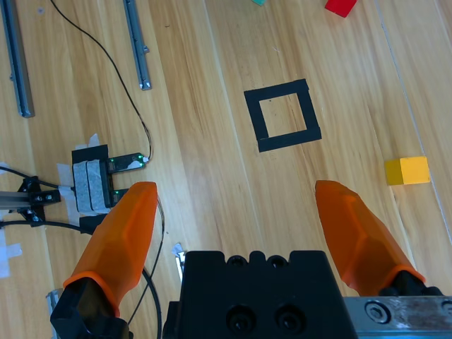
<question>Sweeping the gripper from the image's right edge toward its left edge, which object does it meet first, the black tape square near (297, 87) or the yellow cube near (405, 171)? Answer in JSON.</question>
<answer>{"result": "the yellow cube"}</answer>
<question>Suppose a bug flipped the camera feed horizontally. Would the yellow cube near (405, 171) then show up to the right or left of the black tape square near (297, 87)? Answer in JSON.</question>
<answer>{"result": "left"}</answer>
